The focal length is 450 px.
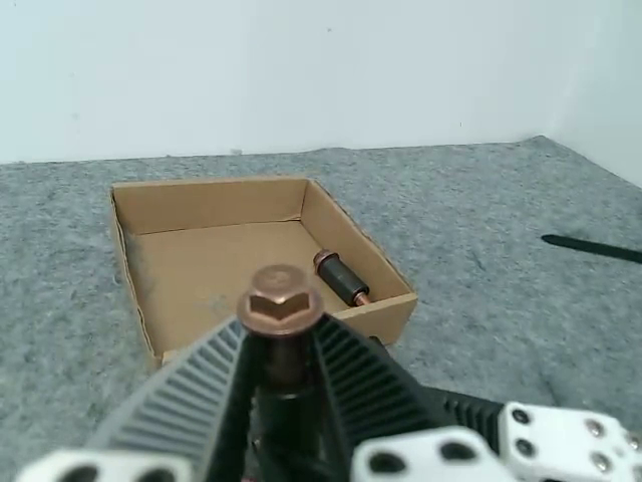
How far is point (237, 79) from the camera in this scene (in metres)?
0.457

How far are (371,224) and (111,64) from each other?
271mm

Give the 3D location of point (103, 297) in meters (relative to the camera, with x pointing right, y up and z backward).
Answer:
(-0.133, -0.032, -0.279)

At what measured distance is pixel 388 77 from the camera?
0.538 m

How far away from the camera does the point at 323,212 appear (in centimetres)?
37.0

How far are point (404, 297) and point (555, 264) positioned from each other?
21.2cm

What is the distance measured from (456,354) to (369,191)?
215 mm

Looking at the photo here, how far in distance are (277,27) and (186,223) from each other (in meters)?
0.222

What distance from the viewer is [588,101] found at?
26.71 inches

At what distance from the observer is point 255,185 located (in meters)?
0.359

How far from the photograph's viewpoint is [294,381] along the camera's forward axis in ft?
0.384

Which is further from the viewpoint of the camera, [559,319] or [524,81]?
[524,81]

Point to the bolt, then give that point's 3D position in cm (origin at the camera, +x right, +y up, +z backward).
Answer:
(279, 297), at (-1.0, -1.3, -10.9)

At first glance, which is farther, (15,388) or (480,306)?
(480,306)

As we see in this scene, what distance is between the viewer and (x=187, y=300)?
1.002 feet

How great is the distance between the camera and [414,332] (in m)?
0.326

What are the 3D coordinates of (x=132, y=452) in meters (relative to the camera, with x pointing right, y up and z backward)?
(-0.031, -0.035, -0.076)
